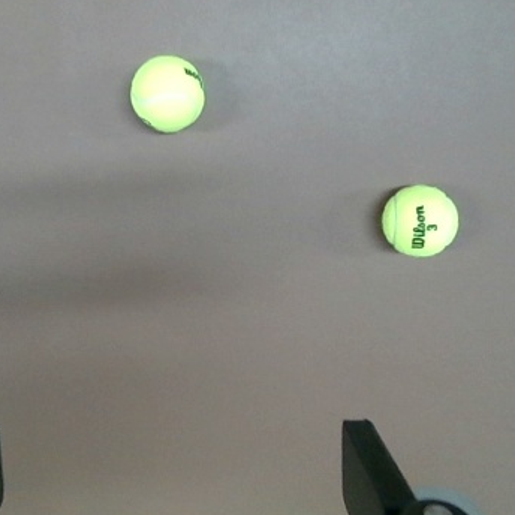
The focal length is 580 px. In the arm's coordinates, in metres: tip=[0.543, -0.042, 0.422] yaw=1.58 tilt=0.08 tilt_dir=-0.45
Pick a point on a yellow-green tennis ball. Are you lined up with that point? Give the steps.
Yellow-green tennis ball: at (168, 98)
Spot straight below the gripper: (211, 199)
Gap right in the picture: about -0.034 m
Gap up in the picture: about 0.099 m
Picture right, in the arm's axes = (cos(yaw), sin(yaw)) = (cos(1.58), sin(1.58)) = (-0.009, 1.000)
Picture up, in the arm's axes = (-sin(yaw), cos(yaw)) = (-1.000, -0.009)
Move = gap right * picture right + gap up * picture up = -0.034 * (-0.009, 1.000) + 0.099 * (-1.000, -0.009) = (-0.099, -0.035) m
Goal = tip + move = (0.543, -0.042) + (-0.099, -0.035) = (0.444, -0.077) m
Distance to move = sqrt((-0.099)^2 + (-0.035)^2) = 0.105 m
Lined up (within 0.02 m)? 0.105 >= 0.02, so no
